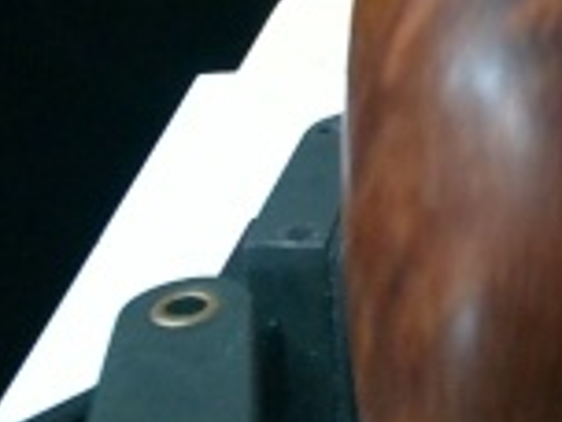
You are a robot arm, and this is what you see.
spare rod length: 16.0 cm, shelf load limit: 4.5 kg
For point 86,90 and point 212,309, how much farther from the camera is the first?
Answer:
Around 1.167 m.
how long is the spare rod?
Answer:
16.0 cm
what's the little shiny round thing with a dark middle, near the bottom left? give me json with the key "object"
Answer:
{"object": "metal ring around a hole"}
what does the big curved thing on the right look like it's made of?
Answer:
it looks like polished wood.
How distant is the point near 493,172 from point 86,90?
Answer:
Around 1.237 m.
For my depth test, please say which of the point near 493,172 and point 75,360 is the farther object.
Answer:
Point 75,360.
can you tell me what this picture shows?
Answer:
it's a blurry close-up of a shiny reddish-brown rounded thing next to some dark grey parts, with a bright white area and black behind them.
